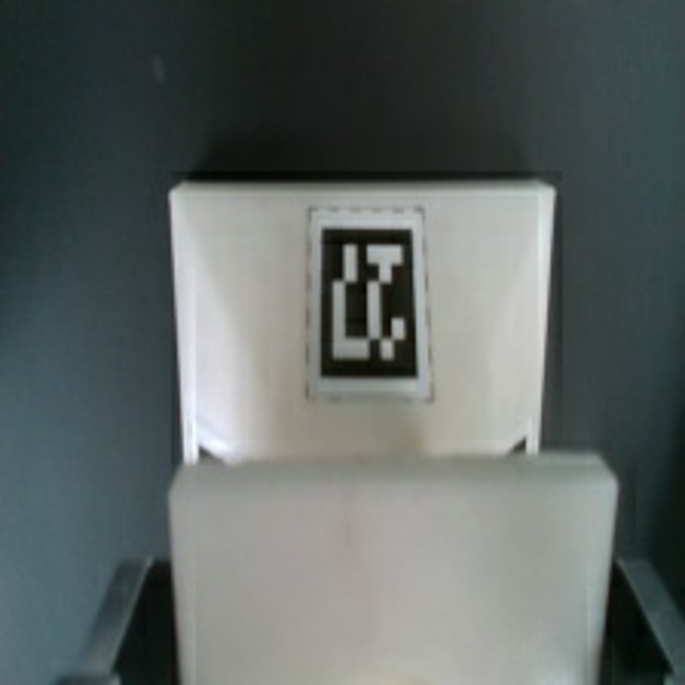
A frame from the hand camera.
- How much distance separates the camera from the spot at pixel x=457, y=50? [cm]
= 12
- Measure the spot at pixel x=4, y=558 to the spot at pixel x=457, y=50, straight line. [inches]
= 6
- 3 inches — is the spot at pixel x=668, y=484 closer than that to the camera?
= No.
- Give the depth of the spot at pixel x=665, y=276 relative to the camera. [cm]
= 13
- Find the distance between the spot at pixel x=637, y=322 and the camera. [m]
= 0.13
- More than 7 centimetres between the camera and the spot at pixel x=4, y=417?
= Yes.
